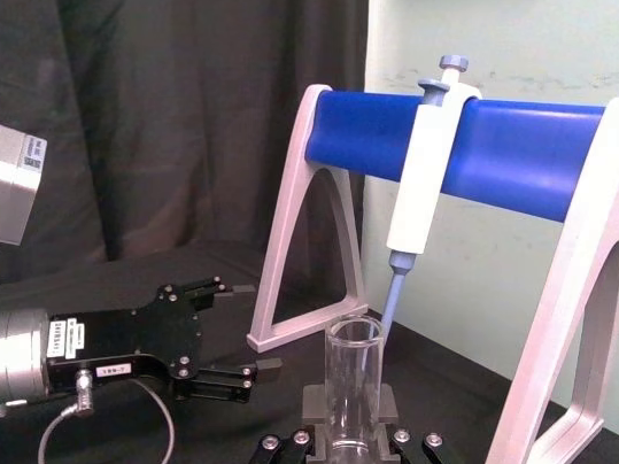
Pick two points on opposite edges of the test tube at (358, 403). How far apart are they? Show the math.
Actual size ≈ 1.6 cm
Edges: (326, 403), (378, 403)
Size in pixels = 378 - 326 = 52 px
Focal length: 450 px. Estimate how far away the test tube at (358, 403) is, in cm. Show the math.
Depth = focal length · actual size / size in pixels = 450 · 1.6 / 52 = 13.8 cm
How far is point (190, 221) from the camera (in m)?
0.79
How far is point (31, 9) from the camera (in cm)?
53.9
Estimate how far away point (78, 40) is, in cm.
58.8
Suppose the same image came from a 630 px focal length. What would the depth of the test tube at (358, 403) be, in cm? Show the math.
Depth = focal length · actual size / size in pixels = 630 · 1.6 / 52 = 19.4 cm
